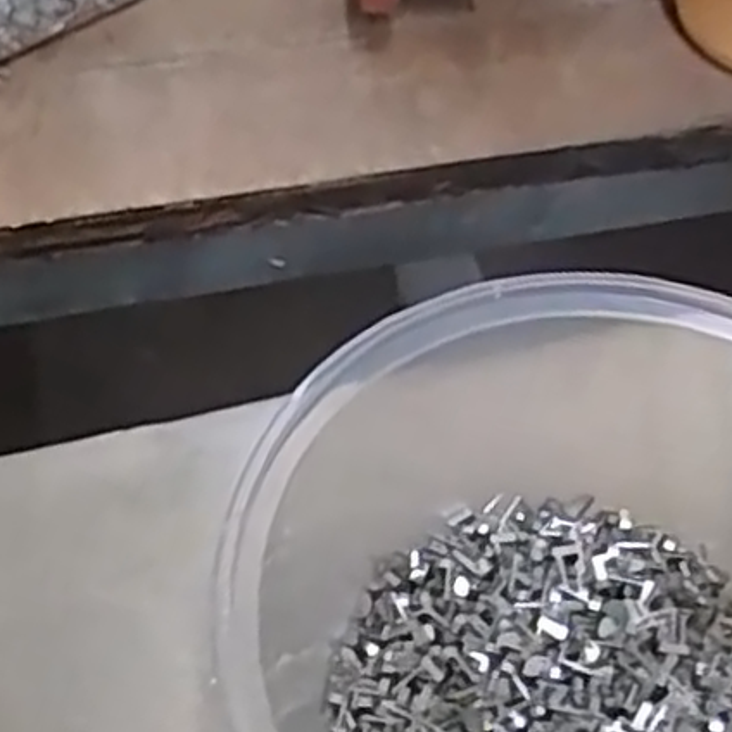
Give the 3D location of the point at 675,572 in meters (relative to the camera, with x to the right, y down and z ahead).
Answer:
(0.070, 0.047, 0.259)

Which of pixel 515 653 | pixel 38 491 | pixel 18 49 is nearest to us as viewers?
pixel 515 653

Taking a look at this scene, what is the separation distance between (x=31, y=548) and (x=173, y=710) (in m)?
0.055

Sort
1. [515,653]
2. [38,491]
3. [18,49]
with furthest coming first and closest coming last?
[18,49] > [38,491] > [515,653]

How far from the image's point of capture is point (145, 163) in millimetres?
301

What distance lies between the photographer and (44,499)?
0.281 meters

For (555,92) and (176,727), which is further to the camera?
(555,92)

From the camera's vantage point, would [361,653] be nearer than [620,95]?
Yes

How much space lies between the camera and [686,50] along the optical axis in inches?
13.55

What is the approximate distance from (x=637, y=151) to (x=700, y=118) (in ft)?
0.064

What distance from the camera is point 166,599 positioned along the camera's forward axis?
26.0 cm

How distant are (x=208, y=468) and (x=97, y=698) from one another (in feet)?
0.212

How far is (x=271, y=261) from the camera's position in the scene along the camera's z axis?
357 millimetres

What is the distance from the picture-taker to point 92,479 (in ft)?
0.944

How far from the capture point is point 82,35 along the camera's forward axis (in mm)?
329

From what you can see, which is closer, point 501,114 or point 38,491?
point 38,491

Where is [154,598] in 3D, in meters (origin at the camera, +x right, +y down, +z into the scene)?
(-0.049, 0.053, 0.260)

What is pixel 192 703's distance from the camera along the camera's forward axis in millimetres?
245

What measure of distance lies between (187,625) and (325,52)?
0.168 m

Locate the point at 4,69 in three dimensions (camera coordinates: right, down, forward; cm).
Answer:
(-9.8, -7.9, 31.8)

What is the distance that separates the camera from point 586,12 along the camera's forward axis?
0.345m

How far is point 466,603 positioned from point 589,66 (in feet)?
0.541

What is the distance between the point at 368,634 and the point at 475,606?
0.082ft
